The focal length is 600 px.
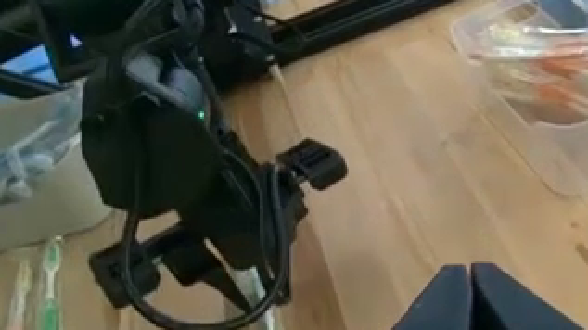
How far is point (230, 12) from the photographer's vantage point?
738 millimetres

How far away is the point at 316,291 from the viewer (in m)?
0.47

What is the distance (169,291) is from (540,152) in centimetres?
32.4

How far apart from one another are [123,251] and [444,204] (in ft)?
0.82

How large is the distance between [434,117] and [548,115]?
0.11 m

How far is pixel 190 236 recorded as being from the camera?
0.42m

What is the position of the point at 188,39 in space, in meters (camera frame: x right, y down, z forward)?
(-0.055, -0.068, 0.349)

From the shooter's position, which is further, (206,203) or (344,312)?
(344,312)

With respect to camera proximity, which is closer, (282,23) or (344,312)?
(344,312)

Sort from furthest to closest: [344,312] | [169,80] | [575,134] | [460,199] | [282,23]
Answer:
[282,23], [460,199], [344,312], [575,134], [169,80]

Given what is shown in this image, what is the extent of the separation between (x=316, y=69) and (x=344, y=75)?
0.04 metres

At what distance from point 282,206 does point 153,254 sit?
3.74 inches

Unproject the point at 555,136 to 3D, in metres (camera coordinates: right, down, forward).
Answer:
(0.185, -0.021, 0.401)

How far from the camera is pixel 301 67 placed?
2.378ft

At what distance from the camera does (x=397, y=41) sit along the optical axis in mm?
696

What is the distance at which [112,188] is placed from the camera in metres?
0.32

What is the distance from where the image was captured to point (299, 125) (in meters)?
0.64

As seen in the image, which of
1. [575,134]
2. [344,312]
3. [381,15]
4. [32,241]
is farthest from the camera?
[381,15]

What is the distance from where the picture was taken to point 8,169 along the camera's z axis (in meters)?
0.61

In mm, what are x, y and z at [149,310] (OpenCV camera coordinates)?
(-83, 87, 381)

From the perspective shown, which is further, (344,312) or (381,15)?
(381,15)

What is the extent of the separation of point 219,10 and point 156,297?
334 mm

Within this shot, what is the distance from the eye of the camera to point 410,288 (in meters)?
0.44
